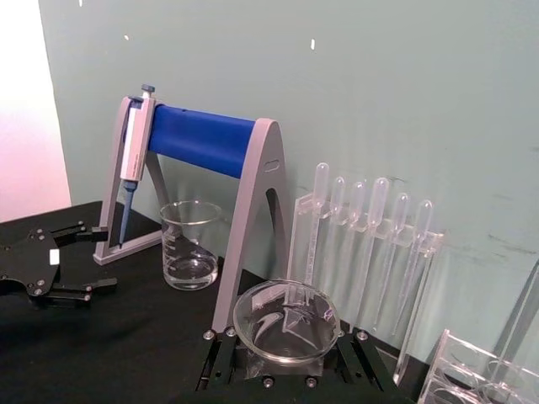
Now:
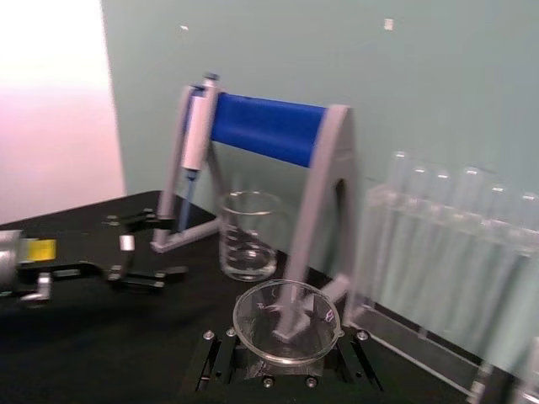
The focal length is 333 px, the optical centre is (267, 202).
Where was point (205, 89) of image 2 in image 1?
[143, 101]
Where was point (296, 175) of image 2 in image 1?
[233, 185]
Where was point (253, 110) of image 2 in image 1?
[189, 123]
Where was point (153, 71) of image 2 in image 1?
[97, 81]
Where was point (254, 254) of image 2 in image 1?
[198, 263]
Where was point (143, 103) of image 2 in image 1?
[87, 112]
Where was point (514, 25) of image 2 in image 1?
[412, 54]
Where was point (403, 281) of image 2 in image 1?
[335, 284]
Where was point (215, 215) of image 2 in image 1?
[161, 226]
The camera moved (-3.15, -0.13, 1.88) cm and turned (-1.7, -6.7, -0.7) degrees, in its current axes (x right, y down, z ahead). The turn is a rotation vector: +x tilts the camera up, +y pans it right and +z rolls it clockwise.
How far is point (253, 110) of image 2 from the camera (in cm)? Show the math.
Match in image 1: (189, 123)
Lens distortion: small
Without the rotation = (189, 123) rotated by (1.7, 6.7, 0.7) degrees = (230, 113)
Parallax in x = 230 − 253 = -23 px
Pixels from centre = 230 − 267 = -37 px
Depth = (focal length × move right − pixels from centre × move ahead) ÷ parallax = (333 × (-3.15) − (-37) × 1.88) ÷ (-23) = (-1048.95 − (-69.56)) ÷ (-23) = -979.39 ÷ (-23) = 42.6 cm
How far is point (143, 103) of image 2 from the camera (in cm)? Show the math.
Match in image 1: (87, 112)
Lens distortion: small
Without the rotation = (87, 112) rotated by (1.7, 6.7, 0.7) degrees = (134, 105)
Parallax in x = 134 − 143 = -9 px, too small to triangulate
Estimated depth ≈ 81.7 cm
